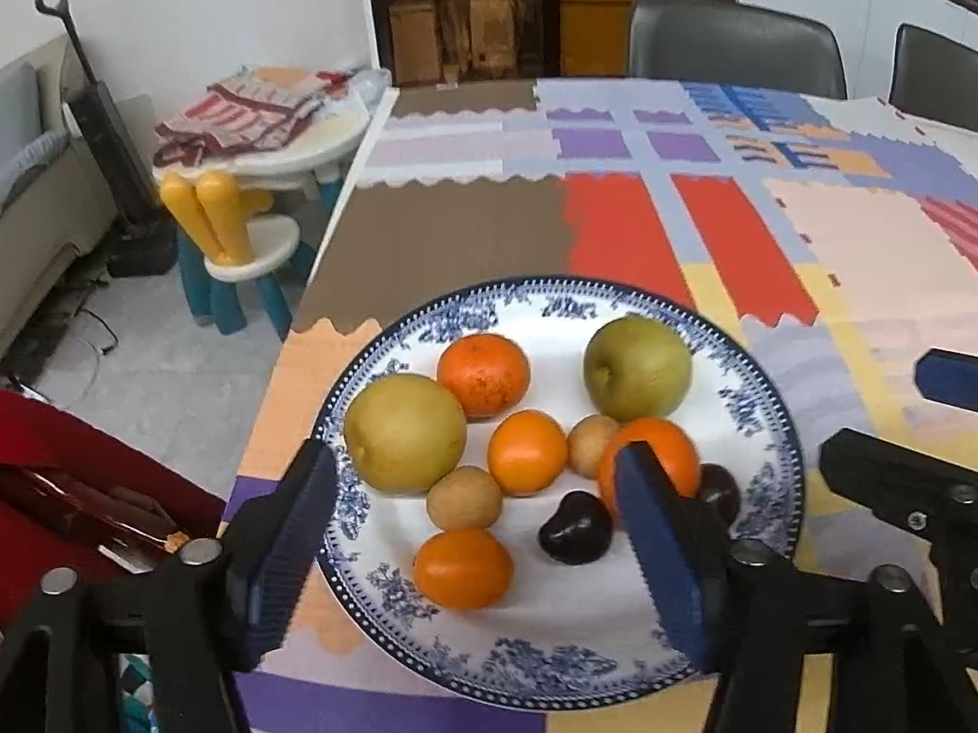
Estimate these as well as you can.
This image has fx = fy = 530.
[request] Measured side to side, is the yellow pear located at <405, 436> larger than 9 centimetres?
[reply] no
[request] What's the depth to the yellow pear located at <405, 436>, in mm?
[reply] ~186 millimetres
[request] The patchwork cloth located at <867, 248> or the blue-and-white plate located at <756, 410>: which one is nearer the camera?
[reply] the blue-and-white plate
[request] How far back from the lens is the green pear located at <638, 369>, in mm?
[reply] ~201 millimetres
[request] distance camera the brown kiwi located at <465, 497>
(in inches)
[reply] ~7 inches
